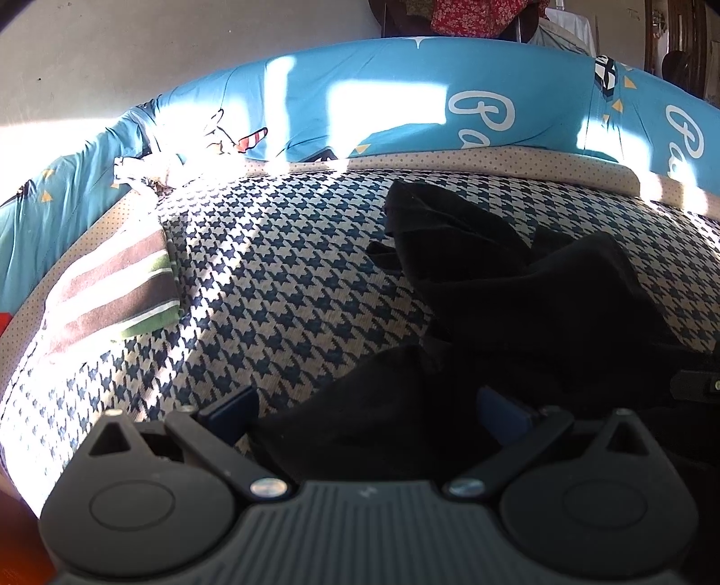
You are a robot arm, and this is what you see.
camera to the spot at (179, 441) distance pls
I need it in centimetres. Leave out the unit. 7.4
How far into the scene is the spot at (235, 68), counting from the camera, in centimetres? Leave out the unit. 39.3
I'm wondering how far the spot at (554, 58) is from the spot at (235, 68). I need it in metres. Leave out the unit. 0.459
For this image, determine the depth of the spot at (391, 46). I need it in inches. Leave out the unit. 13.1
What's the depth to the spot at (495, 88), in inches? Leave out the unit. 12.6
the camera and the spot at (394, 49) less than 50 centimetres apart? yes
